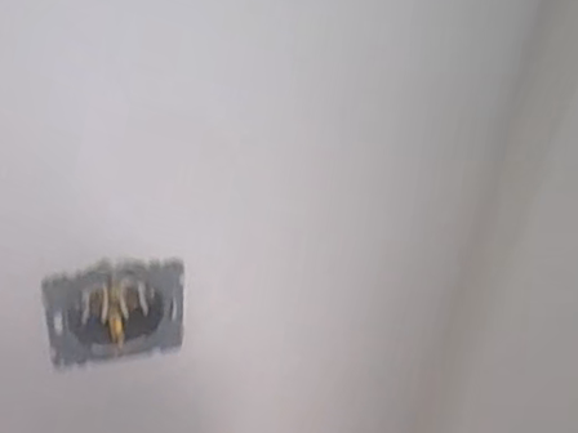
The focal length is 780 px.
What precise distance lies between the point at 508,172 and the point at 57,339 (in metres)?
0.635

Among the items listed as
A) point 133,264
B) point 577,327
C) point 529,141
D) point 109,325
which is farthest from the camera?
point 529,141

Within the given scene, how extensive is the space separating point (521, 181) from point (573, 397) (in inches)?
9.71

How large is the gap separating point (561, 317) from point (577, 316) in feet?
0.055

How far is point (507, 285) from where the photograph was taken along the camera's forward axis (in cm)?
89.5

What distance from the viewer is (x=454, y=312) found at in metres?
0.922

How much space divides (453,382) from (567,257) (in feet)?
0.634

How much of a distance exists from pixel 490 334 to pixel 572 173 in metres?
0.205

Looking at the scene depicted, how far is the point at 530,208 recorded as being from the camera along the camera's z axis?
0.890 m

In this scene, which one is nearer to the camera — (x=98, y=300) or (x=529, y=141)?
(x=98, y=300)

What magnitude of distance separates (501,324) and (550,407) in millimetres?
104

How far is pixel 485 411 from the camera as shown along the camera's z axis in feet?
2.881

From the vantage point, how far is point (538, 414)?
85.2 centimetres

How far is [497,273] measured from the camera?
0.902 m

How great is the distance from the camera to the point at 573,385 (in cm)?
84.0

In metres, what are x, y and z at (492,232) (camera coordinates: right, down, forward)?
(0.237, 0.019, 0.910)

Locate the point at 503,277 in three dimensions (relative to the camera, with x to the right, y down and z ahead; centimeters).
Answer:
(24.7, 7.1, 89.7)

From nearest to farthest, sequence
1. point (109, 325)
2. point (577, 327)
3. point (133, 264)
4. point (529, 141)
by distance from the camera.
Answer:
1. point (133, 264)
2. point (109, 325)
3. point (577, 327)
4. point (529, 141)

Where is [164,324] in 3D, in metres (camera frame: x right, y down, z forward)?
(-0.069, 0.060, 0.435)

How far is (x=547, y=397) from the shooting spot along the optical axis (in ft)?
2.799

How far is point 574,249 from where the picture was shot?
2.819 feet

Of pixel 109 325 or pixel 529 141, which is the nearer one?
pixel 109 325
